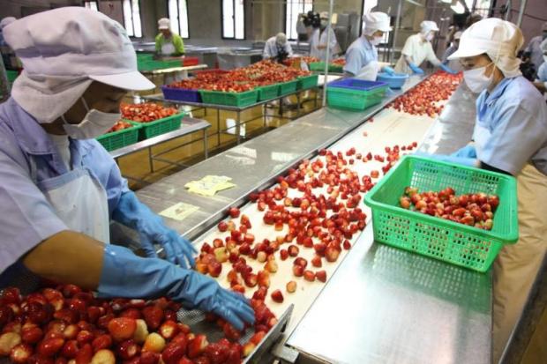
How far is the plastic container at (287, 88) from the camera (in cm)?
583.2
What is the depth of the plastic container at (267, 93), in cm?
526.6
